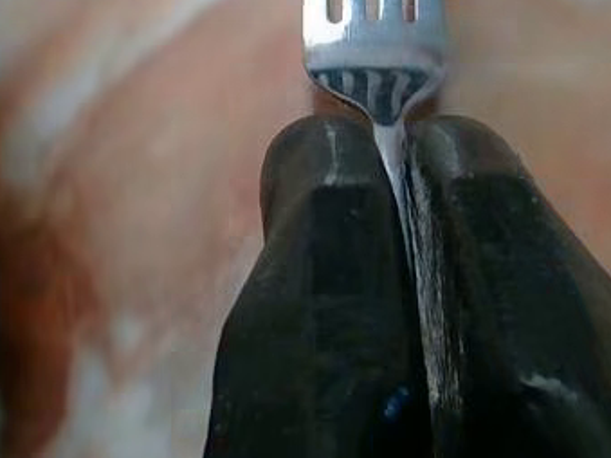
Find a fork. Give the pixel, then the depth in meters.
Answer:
(375, 53), 0.130 meters

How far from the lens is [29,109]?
0.432ft

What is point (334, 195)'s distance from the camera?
0.078 meters

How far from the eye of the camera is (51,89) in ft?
0.435

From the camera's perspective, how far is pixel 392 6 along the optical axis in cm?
13.2

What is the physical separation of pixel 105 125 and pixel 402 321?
82 millimetres

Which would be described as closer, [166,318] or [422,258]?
[422,258]

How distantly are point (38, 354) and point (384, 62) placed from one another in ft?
0.250

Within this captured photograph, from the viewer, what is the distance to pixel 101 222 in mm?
122

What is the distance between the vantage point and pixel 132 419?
0.109m

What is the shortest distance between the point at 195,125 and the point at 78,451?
0.055 meters

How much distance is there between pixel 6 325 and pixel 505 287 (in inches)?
3.35

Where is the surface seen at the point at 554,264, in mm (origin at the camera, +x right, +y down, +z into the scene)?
(22, 3, 66)

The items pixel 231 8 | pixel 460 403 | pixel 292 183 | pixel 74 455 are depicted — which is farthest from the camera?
pixel 231 8

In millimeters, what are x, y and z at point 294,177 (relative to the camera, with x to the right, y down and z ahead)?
(-2, -6, 90)

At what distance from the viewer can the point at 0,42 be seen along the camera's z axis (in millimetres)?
138

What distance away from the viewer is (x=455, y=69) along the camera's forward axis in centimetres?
12.7

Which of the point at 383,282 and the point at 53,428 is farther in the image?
the point at 53,428
